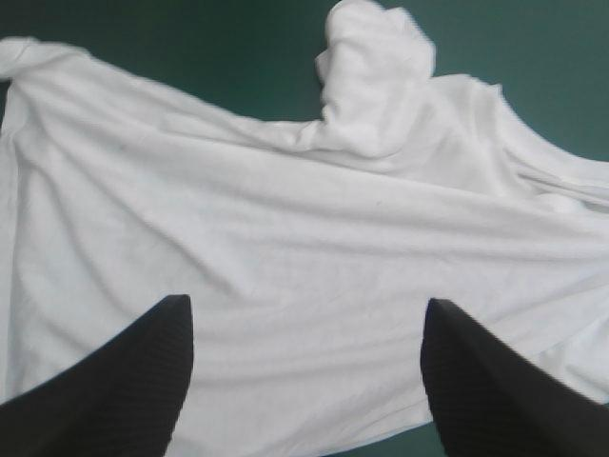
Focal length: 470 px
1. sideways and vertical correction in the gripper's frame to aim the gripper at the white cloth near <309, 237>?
0.3cm right, 8.2cm down
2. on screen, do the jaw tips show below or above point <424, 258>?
below
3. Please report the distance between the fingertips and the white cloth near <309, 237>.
25.1cm
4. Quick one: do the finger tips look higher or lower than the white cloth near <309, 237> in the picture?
lower
